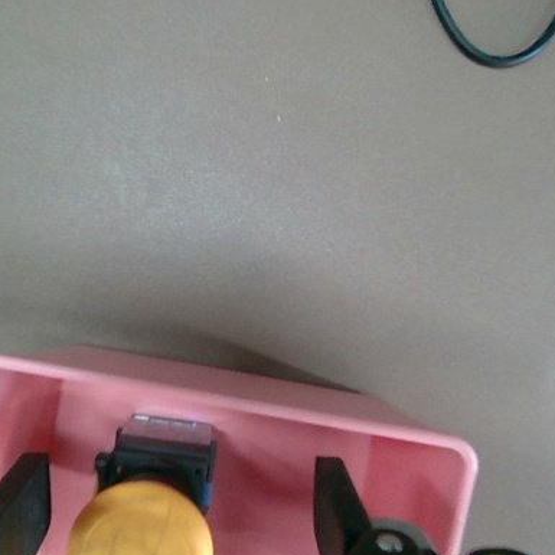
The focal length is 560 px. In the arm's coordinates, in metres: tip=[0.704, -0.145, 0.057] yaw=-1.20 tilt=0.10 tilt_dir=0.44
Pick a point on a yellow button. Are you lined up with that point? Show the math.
Yellow button: pixel (140, 551)
Spot straight below the gripper: (186, 479)
Error right in the picture ≈ -0.010 m
Error up in the picture ≈ -0.010 m
Picture right, in the arm's axes = (cos(yaw), sin(yaw)) = (cos(-1.20), sin(-1.20)) = (0.362, -0.932)
Picture up, in the arm's axes = (-sin(yaw), cos(yaw)) = (0.932, 0.362)
Move = error right × picture right + error up × picture up = -0.010 × (0.362, -0.932) + (-0.010) × (0.932, 0.362) = (-0.013, 0.006) m
Target = tip + move = (0.704, -0.145) + (-0.013, 0.006) = (0.691, -0.139) m
Length of the move = √((-0.013)² + 0.006²) = 0.014 m
Lined up (within 0.02 m)? 0.014 < 0.02, so yes
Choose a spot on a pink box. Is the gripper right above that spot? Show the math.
Pink box: pixel (219, 395)
Spot straight below the gripper: (186, 479)
Error right in the picture ≈ 0.011 m
Error up in the picture ≈ 0.027 m
Picture right, in the arm's axes = (cos(yaw), sin(yaw)) = (cos(-1.20), sin(-1.20)) = (0.362, -0.932)
Picture up, in the arm's axes = (-sin(yaw), cos(yaw)) = (0.932, 0.362)
Move = error right × picture right + error up × picture up = 0.011 × (0.362, -0.932) + 0.027 × (0.932, 0.362) = (0.029, 0.000) m
Target = tip + move = (0.704, -0.145) + (0.029, 0.000) = (0.733, -0.145) m
Length of the move = √(0.029² + 0.000²) = 0.029 m
Lined up (within 0.02 m)? 0.029 ≥ 0.02, so no
